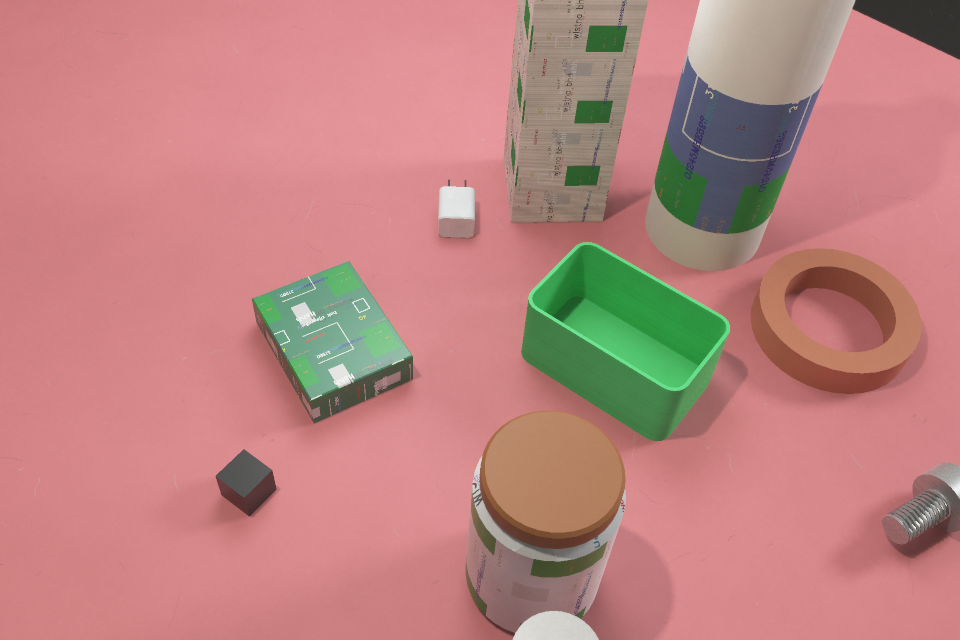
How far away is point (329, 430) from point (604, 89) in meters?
0.286

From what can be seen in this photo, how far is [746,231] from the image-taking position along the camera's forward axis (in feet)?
2.334

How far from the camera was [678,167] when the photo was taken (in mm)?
688

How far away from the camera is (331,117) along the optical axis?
82.5 centimetres

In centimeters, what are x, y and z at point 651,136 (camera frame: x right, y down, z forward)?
(14.1, -15.1, 82.9)

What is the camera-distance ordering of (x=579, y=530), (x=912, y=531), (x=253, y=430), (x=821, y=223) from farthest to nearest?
(x=821, y=223) → (x=253, y=430) → (x=912, y=531) → (x=579, y=530)

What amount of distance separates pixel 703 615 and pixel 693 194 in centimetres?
28.0

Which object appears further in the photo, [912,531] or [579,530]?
[912,531]

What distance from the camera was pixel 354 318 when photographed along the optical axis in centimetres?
66.1

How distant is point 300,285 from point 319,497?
0.487 ft

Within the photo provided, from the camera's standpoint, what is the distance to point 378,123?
0.823 m

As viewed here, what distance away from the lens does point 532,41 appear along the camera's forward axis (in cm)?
63.2

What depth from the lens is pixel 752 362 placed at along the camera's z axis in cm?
68.9

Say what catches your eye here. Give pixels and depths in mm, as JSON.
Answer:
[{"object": "bolt", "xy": [927, 505], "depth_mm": 595}]

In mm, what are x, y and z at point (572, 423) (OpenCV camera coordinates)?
(47, 52, 508)

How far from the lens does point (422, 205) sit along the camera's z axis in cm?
76.7

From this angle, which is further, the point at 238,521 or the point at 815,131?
the point at 815,131

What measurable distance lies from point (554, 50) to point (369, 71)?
0.885 ft
